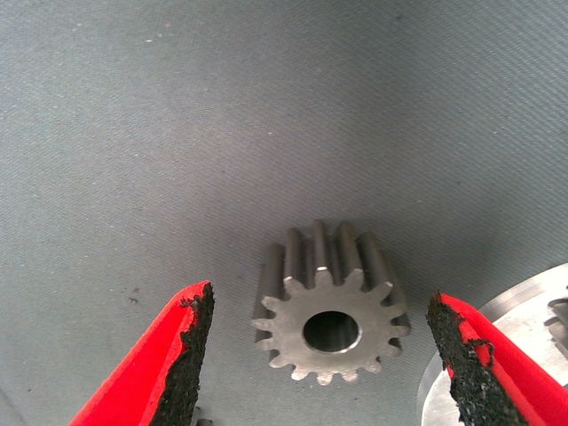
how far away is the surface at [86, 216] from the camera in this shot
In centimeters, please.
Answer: About 10.6 cm
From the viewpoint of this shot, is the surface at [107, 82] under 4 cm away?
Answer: No
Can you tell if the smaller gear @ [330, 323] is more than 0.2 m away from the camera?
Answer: No
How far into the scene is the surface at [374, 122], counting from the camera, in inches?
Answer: About 3.6 in
